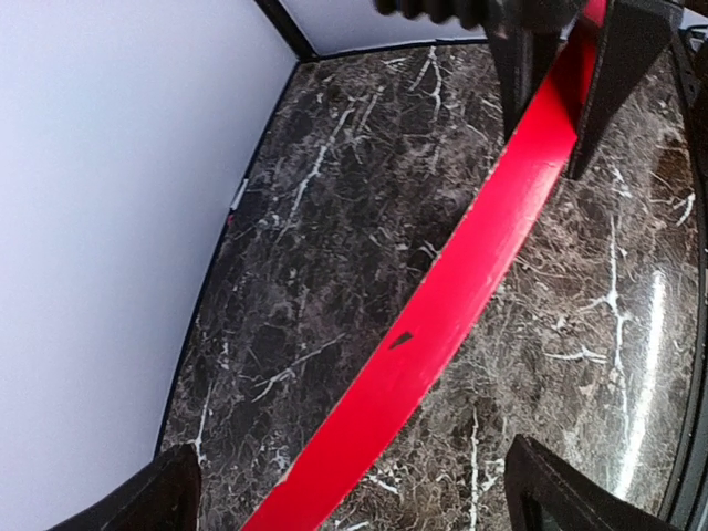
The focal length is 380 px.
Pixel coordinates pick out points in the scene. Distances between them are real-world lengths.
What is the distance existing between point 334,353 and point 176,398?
0.307m

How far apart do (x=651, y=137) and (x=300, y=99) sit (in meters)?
0.606

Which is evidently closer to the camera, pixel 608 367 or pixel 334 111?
pixel 608 367

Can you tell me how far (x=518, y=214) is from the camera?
11.2cm

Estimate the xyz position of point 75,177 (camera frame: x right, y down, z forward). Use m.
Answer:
(-0.370, -0.123, 0.423)

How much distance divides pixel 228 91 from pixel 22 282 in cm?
47.8

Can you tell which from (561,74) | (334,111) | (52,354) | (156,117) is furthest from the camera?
(334,111)

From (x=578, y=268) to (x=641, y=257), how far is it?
3.22 inches

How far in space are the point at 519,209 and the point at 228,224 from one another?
23.75 inches

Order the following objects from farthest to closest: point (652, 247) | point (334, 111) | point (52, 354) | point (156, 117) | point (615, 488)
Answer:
point (334, 111), point (156, 117), point (52, 354), point (652, 247), point (615, 488)

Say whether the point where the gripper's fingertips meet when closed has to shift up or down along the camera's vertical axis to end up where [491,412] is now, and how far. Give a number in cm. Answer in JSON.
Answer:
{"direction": "down", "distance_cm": 10.2}

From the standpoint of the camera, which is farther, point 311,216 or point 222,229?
point 222,229

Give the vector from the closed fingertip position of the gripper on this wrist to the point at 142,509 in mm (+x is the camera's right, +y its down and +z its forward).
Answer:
(-46, -2, -31)

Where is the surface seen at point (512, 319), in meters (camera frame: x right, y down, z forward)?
(0.188, 0.058, 0.392)

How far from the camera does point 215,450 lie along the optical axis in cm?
50.3

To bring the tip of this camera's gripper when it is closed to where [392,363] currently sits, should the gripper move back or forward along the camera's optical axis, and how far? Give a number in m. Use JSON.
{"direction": "forward", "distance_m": 0.020}

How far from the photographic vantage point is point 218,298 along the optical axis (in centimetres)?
59.7

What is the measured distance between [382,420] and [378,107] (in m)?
0.568

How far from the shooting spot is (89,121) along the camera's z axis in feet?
1.383

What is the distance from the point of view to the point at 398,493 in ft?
1.240

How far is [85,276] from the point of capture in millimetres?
456

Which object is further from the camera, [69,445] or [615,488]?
[69,445]

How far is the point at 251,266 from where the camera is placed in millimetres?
588

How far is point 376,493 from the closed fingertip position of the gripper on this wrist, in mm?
365

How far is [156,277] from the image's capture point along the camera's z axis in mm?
562

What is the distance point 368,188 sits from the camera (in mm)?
539

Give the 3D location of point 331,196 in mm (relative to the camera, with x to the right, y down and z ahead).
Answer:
(-19, -106, 565)
